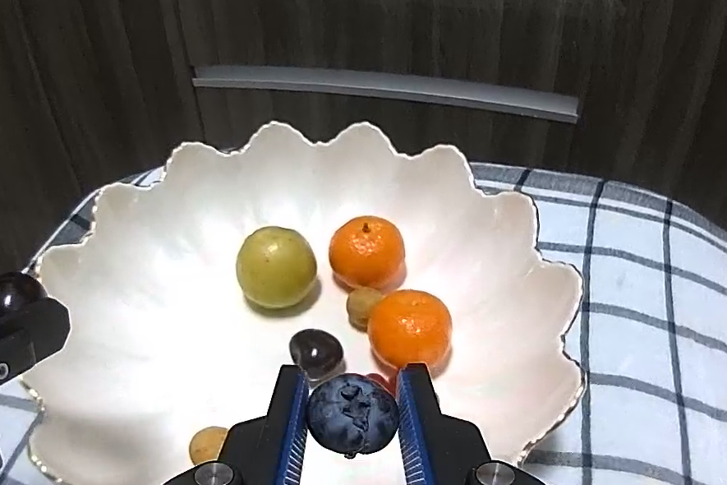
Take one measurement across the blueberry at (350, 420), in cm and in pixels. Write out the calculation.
Actual span ≈ 1.9 cm
Opposite edges: (338, 452), (367, 378)
Span in the image = √((367 - 338)² + (452 - 378)²) = 79 px
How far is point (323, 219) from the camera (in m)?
0.349
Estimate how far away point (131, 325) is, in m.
0.282
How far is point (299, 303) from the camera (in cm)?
30.7
